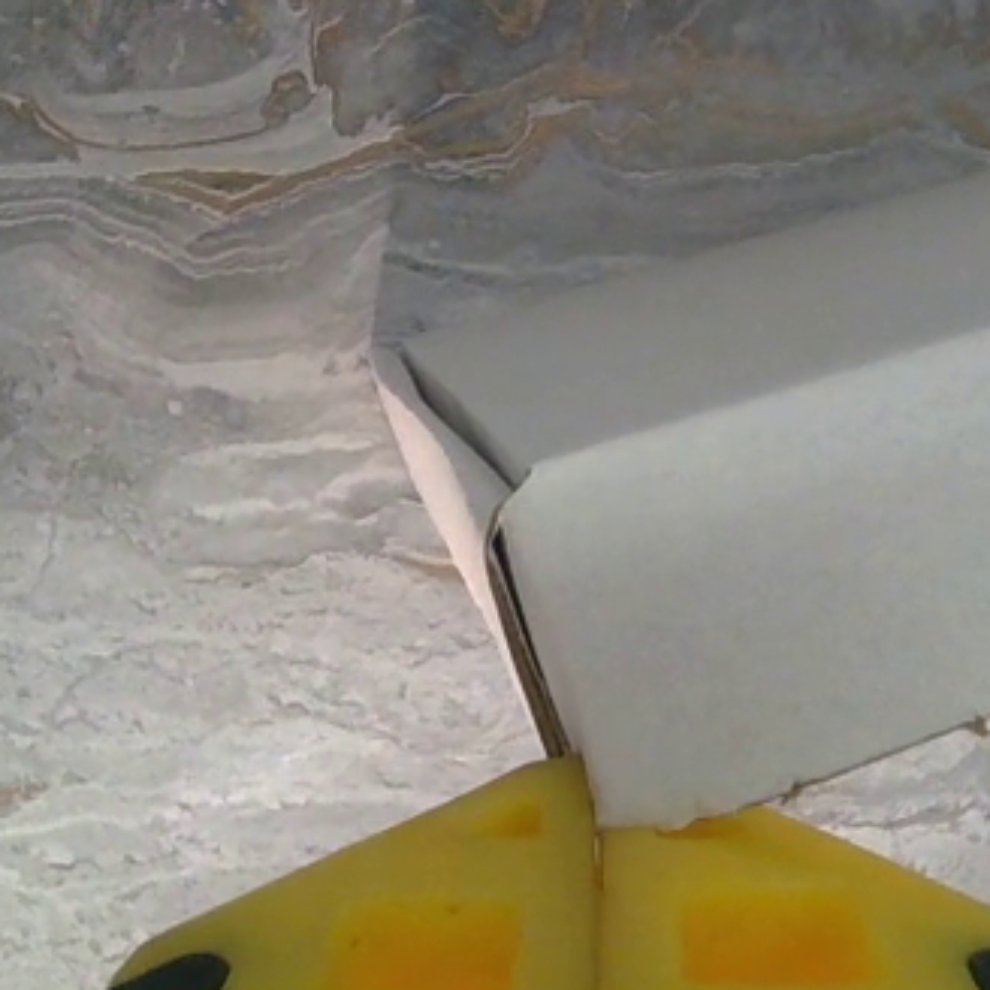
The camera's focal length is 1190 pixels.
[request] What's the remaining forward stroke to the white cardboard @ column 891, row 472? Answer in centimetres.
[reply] 0.9 cm
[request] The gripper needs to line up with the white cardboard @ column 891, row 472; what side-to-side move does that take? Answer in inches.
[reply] right 0.9 in
